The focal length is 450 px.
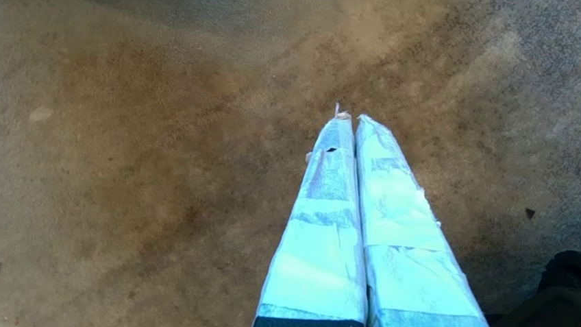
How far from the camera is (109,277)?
22.72 inches

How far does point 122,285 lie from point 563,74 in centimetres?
61.8

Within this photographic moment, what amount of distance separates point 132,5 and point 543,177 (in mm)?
558

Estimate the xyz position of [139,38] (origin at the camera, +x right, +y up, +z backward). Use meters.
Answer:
(-0.186, 0.155, -0.551)

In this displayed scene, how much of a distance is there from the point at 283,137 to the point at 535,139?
318mm

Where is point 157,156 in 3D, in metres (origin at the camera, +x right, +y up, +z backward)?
(-0.166, 0.009, -0.562)

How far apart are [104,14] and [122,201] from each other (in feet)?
0.762

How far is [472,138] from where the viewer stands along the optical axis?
0.544 metres

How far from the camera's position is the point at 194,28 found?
54.7 centimetres

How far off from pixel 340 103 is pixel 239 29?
0.155 metres

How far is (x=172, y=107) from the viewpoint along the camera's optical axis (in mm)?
556

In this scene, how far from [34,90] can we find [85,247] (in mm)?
206

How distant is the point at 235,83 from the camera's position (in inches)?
21.66

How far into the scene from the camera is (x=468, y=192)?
55.0cm

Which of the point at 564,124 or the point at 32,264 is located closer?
the point at 564,124

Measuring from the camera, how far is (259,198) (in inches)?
22.08

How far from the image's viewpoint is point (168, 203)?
0.566 metres

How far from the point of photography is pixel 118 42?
0.552 metres

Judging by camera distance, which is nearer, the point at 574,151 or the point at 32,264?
the point at 574,151

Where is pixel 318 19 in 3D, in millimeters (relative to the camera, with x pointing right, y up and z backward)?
(36, 178, -539)
